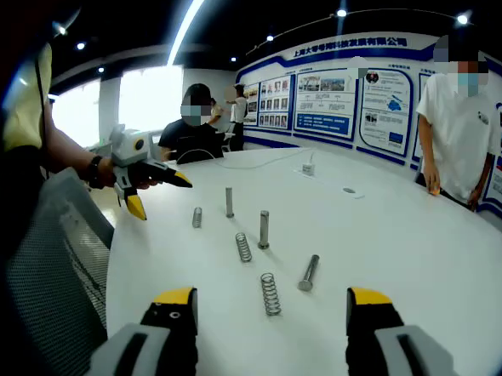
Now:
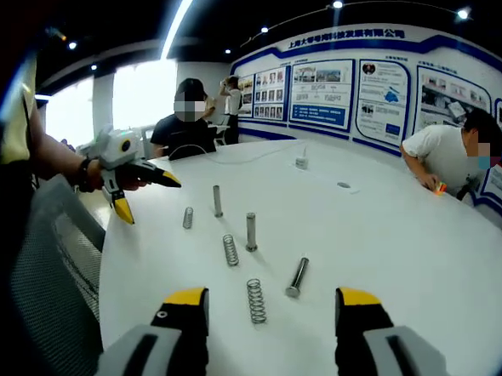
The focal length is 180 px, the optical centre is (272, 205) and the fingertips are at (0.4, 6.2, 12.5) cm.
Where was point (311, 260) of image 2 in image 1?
[321, 258]
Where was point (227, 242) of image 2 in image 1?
[240, 239]
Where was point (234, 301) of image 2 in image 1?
[247, 294]
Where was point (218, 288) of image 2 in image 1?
[229, 283]
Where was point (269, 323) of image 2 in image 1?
[283, 315]
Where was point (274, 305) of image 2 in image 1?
[287, 299]
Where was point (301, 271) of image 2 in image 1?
[312, 267]
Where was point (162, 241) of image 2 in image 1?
[172, 238]
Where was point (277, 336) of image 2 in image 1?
[289, 329]
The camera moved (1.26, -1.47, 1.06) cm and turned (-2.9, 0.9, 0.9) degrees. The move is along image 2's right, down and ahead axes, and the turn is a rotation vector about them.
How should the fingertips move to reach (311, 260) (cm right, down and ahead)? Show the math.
Match in image 1: (321, 258)
Lens distortion: small
Without the rotation = (321, 258) rotated by (2.9, -0.9, -0.9) degrees = (318, 247)
Shift in y = 247 − 260 = -13 px
Pixels from centre = 247 − 205 = 42 px
Depth = (focal length × move down − pixels from centre × move ahead) / shift = (180 × (-1.47) − 42 × 1.06) / (-13) = (-264.6 − 44.52) / (-13) = -309.12 / (-13) = 23.8 cm
Right of the camera ≈ 5.5 cm
Down from the camera ≈ 7.7 cm
From the fingertips = (right, down, depth) − fingertips = (5.5, 7.7, 23.8) − (0.4, 6.2, 12.5) = (5.1, 1.5, 11.3) cm
Would the fingertips close on that exact spot? no
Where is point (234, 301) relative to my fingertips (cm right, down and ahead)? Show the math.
Match in image 1: (247, 294)
Lens distortion: too large to triangulate
Depth by eye ≈ 17.6 cm
Right of the camera ≈ -4.3 cm
Down from the camera ≈ 10.6 cm
From the fingertips = (right, down, depth) − fingertips = (-4.3, 10.6, 17.6) − (0.4, 6.2, 12.5) = (-4.7, 4.4, 5.1) cm
Would the fingertips close on that exact spot? no
